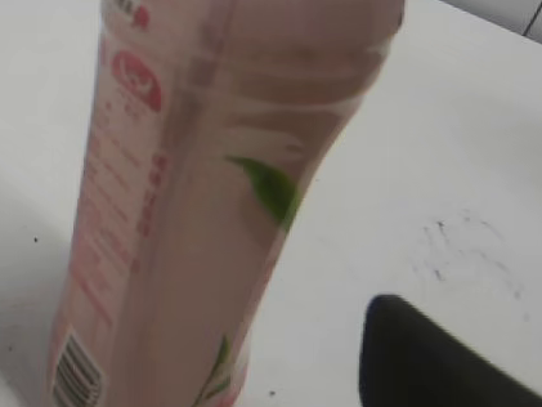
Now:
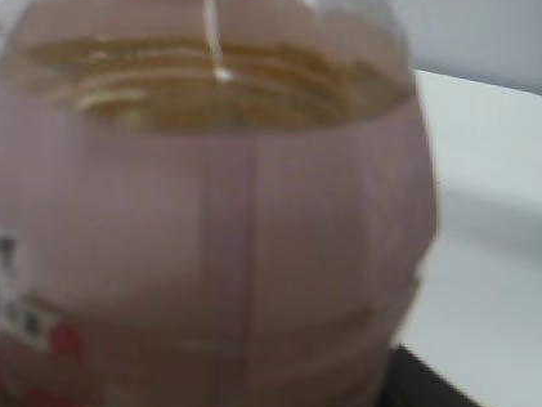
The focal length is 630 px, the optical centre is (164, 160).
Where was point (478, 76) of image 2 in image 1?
out of view
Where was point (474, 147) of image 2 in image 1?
out of view
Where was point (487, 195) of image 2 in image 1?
out of view
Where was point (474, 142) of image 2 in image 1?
out of view
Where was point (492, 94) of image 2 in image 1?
out of view
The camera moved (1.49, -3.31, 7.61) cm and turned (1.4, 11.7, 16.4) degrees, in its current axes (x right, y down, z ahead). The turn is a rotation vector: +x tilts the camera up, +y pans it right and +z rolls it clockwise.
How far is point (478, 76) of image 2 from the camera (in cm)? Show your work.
Same point in image 1: out of view, so can't triangulate
Depth by eye ≈ 47.4 cm
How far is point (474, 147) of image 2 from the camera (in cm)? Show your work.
Same point in image 1: out of view, so can't triangulate
Depth by eye ≈ 37.8 cm
